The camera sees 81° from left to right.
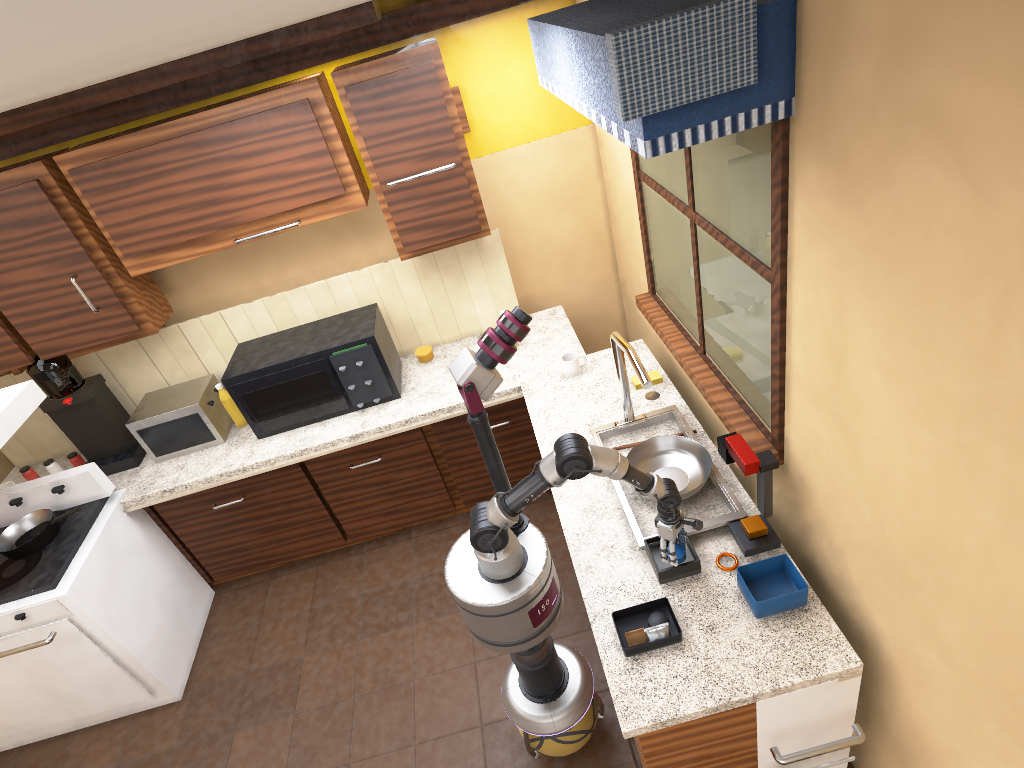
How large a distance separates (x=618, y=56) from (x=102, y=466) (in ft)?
11.051

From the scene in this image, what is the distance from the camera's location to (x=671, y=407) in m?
2.558

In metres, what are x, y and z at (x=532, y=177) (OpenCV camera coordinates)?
(0.113, -1.134, 3.313)

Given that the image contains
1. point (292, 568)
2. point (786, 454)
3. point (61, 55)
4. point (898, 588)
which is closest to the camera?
point (61, 55)

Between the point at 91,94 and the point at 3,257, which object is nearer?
the point at 91,94

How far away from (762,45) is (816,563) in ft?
5.117

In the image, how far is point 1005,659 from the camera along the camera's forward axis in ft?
3.921

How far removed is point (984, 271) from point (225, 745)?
339.2cm

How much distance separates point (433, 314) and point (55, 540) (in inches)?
84.74

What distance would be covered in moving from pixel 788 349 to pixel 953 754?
1.085 m

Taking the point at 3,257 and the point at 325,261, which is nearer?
the point at 3,257

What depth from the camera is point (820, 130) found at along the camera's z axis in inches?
50.88

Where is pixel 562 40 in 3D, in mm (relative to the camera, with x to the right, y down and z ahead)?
(155, -1054, 1851)

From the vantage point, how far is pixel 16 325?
2.859 meters

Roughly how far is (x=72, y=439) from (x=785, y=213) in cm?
358.0

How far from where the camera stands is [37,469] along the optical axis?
3.556 meters

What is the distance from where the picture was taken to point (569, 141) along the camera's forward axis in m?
3.238

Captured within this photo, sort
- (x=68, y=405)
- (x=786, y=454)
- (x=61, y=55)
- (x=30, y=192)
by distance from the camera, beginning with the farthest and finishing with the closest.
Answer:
(x=68, y=405), (x=30, y=192), (x=786, y=454), (x=61, y=55)

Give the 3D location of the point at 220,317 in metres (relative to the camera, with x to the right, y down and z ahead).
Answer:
(-1.589, -0.362, 3.287)

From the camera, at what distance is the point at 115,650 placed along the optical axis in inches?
111.39

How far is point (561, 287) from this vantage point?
370.0 cm

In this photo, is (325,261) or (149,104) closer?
(149,104)

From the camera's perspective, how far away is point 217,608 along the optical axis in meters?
3.549
